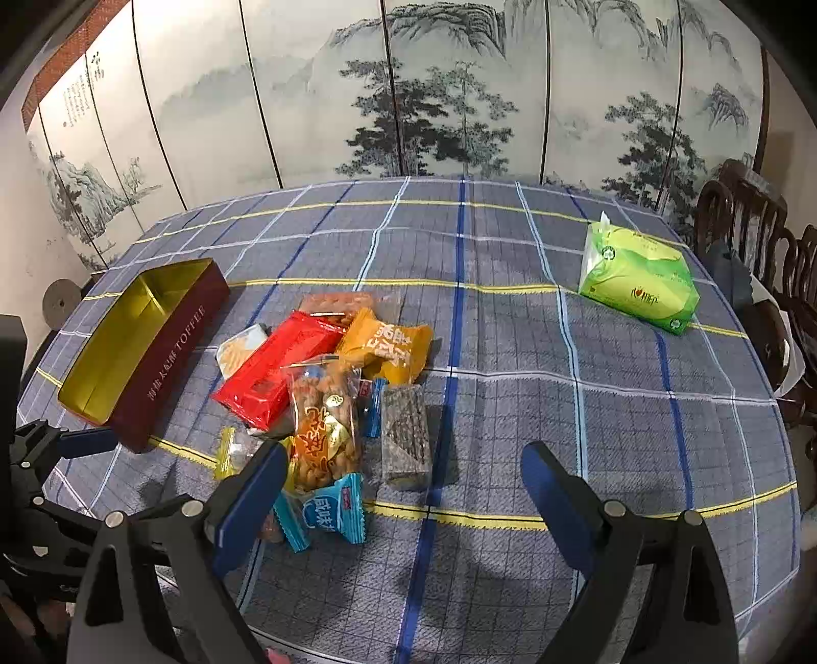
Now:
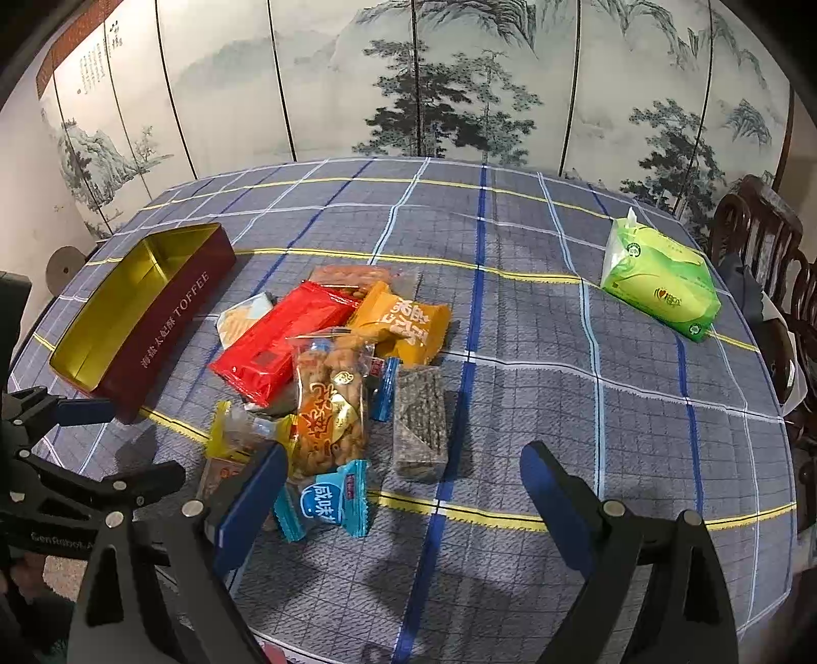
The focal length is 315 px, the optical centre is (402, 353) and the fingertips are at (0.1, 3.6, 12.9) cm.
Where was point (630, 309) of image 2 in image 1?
[609, 311]
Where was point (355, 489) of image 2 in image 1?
[351, 500]
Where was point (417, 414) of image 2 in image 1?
[402, 429]
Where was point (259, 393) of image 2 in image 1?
[260, 419]
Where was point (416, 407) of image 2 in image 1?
[401, 423]
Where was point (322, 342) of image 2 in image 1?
[313, 369]
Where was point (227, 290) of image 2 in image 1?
[224, 322]
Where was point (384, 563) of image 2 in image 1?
[382, 566]
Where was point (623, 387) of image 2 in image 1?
[603, 388]
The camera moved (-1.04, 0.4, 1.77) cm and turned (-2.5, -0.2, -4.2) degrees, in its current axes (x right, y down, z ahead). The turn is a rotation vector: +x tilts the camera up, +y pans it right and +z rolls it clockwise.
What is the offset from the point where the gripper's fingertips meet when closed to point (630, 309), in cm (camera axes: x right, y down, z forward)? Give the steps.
Same point in image 1: (609, 311)
Lens distortion: too large to triangulate
Estimated depth ≈ 23.7 cm
Right of the camera ≈ 21.5 cm
Down from the camera ≈ -4.2 cm
Offset = (right, down, depth) - fingertips = (21.5, -4.2, 23.7) - (0.1, 3.6, 12.9) = (21.4, -7.8, 10.8) cm
Between the fingers? no
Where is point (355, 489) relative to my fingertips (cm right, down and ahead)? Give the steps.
Same point in image 1: (351, 500)
Lens distortion: too large to triangulate
Estimated depth ≈ 15.7 cm
Right of the camera ≈ -2.5 cm
Down from the camera ≈ 7.3 cm
Offset = (right, down, depth) - fingertips = (-2.5, 7.3, 15.7) - (0.1, 3.6, 12.9) = (-2.6, 3.7, 2.8) cm
Between the fingers? no
